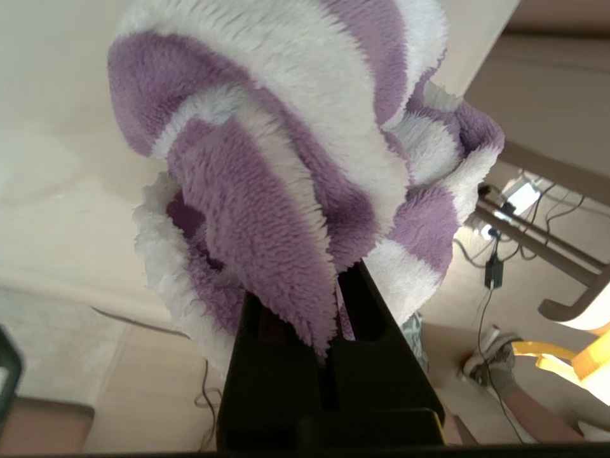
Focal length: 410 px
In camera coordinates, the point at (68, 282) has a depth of 27.3 cm.
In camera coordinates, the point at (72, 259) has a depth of 26.6 cm.
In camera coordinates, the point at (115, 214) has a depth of 25.9 cm.
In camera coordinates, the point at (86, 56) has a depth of 21.3 cm.
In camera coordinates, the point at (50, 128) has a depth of 22.4 cm.
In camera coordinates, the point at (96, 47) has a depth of 21.2 cm.
